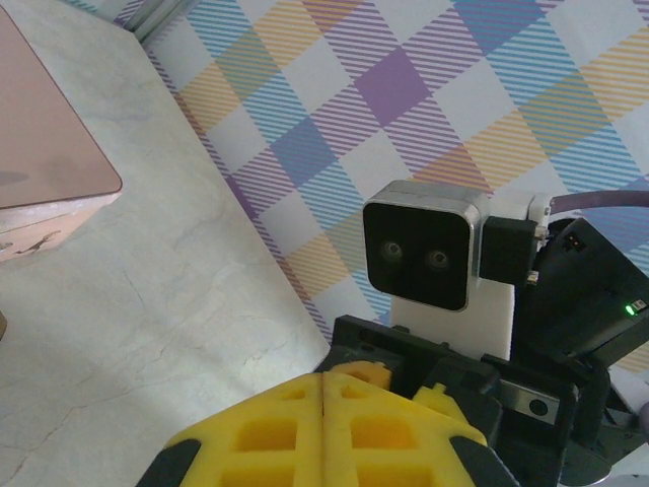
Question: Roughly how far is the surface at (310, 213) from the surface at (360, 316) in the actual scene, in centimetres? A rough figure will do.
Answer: roughly 20 centimetres

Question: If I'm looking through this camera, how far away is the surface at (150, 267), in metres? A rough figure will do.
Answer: roughly 0.41 metres

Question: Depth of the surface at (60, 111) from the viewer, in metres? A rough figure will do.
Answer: roughly 0.29 metres

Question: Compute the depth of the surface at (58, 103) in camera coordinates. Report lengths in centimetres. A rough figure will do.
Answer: roughly 29 centimetres

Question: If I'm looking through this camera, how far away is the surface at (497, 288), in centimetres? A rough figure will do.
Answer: roughly 14 centimetres

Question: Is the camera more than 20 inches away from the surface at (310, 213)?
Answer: yes

